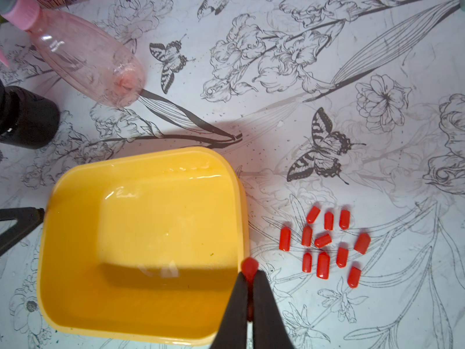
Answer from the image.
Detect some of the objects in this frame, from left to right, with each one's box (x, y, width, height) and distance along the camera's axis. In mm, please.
pink transparent bottle: [0, 0, 145, 108], 248 mm
yellow plastic container: [37, 147, 212, 198], 262 mm

